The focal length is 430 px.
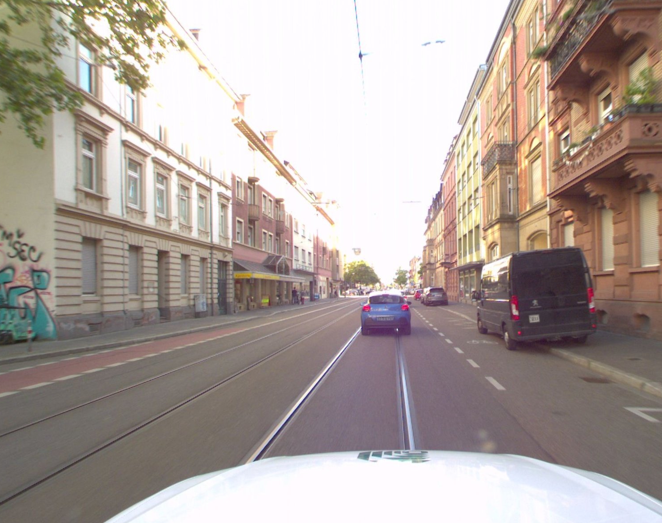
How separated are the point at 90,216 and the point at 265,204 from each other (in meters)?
23.5

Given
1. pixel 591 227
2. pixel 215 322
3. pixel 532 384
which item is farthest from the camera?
pixel 215 322

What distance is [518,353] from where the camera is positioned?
32.4 feet

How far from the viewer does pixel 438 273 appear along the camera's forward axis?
6318 cm

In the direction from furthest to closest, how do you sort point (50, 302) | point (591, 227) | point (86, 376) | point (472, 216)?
1. point (472, 216)
2. point (50, 302)
3. point (591, 227)
4. point (86, 376)

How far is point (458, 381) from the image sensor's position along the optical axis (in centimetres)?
673

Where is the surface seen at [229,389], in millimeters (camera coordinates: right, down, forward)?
(-1553, 1990, 6938)

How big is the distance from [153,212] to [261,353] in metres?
13.4

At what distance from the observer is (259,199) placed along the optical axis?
124 ft

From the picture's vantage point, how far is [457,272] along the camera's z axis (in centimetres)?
4484

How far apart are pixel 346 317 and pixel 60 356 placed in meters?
13.4

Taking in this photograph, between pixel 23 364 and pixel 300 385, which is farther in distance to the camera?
pixel 23 364

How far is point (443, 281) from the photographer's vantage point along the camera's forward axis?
56.4 meters

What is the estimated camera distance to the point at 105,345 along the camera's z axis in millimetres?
14461

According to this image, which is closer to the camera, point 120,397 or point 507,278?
point 120,397

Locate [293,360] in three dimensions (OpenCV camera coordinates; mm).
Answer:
(-778, 2152, 9538)

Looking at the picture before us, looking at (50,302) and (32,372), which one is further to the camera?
(50,302)

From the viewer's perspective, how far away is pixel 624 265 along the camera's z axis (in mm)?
11439

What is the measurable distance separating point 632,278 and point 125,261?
1870 cm

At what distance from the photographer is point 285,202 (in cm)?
4675

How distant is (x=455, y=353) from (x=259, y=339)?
673cm

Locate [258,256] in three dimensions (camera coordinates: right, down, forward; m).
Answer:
(-5.78, -0.34, 37.06)

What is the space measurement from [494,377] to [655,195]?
7.63 meters
